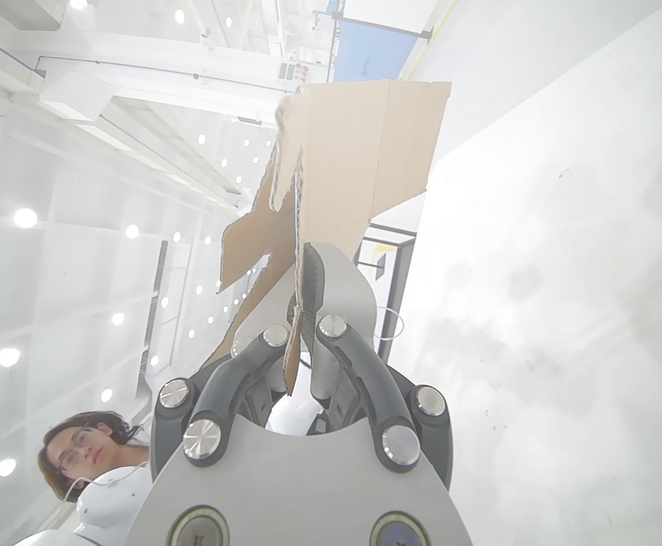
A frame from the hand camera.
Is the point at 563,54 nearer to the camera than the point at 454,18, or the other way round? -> The point at 563,54.
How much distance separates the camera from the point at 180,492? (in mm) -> 51 millimeters.
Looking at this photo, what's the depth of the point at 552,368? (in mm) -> 281 millimeters.
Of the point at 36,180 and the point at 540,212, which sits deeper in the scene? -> The point at 36,180.
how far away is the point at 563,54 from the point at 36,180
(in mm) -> 4820 millimeters.
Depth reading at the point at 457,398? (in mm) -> 425 millimeters.
